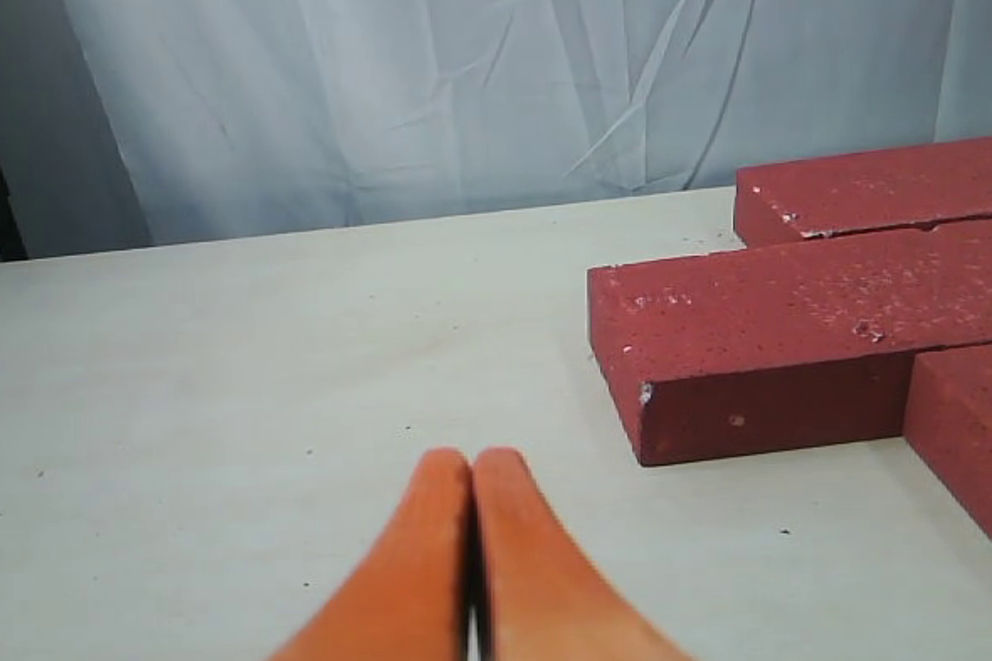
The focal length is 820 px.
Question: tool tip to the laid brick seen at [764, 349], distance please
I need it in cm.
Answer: I estimate 30.5 cm.

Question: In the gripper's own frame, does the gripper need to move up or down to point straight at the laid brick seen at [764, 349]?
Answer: It's down.

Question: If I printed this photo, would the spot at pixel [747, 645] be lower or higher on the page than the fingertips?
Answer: In the photo, the spot at pixel [747, 645] appears lower than the fingertips.

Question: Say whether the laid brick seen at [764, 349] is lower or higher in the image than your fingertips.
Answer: In the image, the laid brick seen at [764, 349] appears higher than the fingertips.

